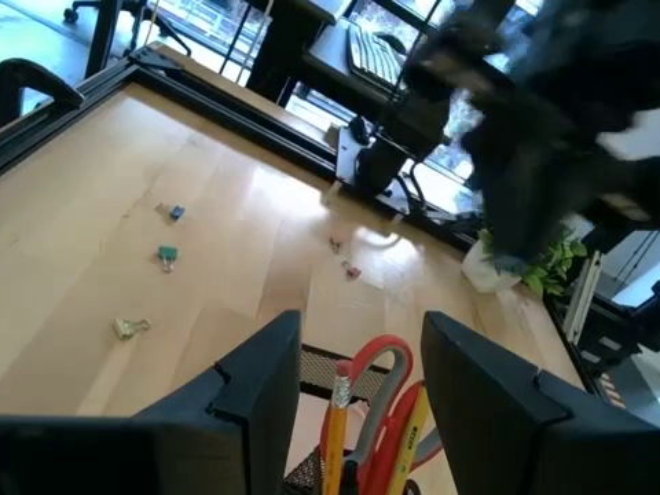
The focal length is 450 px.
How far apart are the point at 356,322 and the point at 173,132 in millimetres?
321

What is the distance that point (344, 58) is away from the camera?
97.7cm

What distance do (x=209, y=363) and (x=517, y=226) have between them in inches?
9.41

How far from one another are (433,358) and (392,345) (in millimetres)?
139

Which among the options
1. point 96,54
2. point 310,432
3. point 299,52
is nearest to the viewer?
point 310,432

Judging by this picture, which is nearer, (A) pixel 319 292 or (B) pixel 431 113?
(A) pixel 319 292

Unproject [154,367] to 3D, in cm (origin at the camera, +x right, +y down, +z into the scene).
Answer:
(-12.5, 8.6, 31.2)

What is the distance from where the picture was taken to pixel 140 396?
0.958ft

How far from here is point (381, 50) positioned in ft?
3.765

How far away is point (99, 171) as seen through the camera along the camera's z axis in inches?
16.84

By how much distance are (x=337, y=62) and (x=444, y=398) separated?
0.928m

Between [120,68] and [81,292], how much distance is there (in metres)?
0.364

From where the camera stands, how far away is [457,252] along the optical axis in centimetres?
71.1

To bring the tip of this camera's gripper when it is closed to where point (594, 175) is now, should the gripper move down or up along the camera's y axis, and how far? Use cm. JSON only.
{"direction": "up", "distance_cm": 5.8}

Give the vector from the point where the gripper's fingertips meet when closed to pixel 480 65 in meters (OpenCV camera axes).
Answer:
(0.071, -0.116, 0.126)

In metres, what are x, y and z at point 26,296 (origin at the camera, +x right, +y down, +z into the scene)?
(-0.210, 0.034, 0.300)

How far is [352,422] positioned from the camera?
356 mm

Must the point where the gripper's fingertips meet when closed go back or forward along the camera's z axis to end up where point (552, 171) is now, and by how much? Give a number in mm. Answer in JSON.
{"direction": "forward", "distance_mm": 126}

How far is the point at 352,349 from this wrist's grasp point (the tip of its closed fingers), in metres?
0.330

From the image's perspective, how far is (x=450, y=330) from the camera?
91mm

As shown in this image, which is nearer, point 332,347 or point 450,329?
point 450,329

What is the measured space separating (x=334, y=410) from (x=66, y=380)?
18.5 cm

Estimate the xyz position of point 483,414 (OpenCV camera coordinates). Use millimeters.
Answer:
(26, 28, 74)

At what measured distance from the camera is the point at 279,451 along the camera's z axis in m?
0.077

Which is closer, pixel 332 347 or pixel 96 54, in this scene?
pixel 332 347

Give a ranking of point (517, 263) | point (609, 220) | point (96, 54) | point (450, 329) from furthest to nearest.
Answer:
1. point (96, 54)
2. point (609, 220)
3. point (517, 263)
4. point (450, 329)

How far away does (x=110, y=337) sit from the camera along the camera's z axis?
0.312 metres
